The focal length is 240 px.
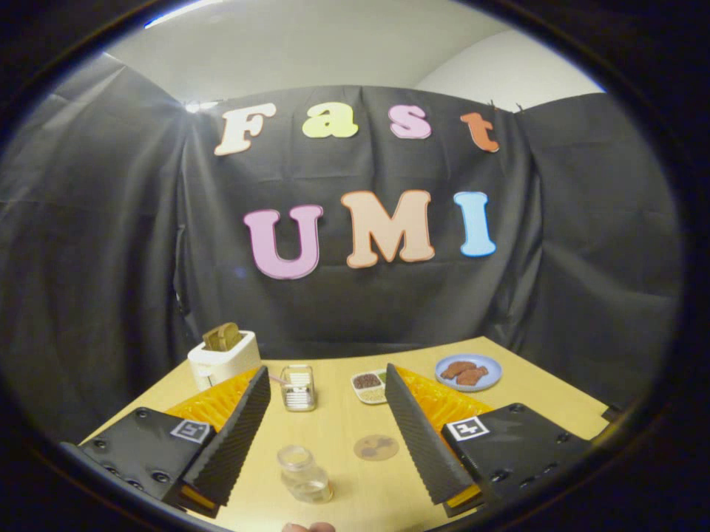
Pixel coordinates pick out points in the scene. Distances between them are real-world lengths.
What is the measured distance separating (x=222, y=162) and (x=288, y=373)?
90.3cm

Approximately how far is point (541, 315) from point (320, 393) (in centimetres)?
116.4

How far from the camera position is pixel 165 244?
67.9cm

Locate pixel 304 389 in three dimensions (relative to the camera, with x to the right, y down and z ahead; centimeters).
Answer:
(-10.6, 30.9, 45.8)

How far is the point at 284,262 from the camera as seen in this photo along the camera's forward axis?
31.96 inches

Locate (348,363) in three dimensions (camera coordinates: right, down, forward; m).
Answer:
(-0.014, 0.326, 0.653)

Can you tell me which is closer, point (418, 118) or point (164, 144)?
point (164, 144)

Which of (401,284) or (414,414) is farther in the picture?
(401,284)

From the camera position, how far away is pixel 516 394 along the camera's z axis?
0.413 metres

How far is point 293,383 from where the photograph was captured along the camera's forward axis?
471mm

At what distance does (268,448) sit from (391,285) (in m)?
0.700

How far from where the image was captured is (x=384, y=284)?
858 millimetres

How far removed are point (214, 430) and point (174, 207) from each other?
3.226 feet

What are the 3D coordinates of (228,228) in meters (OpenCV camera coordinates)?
(-0.453, -0.160, 0.786)

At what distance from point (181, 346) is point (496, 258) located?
1351 mm

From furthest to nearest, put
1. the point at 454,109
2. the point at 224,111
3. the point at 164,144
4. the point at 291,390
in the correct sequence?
the point at 454,109, the point at 224,111, the point at 164,144, the point at 291,390

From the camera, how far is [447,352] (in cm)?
69.4

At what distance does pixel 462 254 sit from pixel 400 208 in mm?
328

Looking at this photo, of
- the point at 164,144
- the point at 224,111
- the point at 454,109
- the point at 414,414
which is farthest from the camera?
the point at 454,109

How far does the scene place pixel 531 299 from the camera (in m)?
1.009

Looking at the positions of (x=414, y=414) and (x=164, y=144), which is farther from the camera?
(x=164, y=144)

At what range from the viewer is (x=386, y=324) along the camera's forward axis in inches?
33.75

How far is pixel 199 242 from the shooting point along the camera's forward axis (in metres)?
0.759
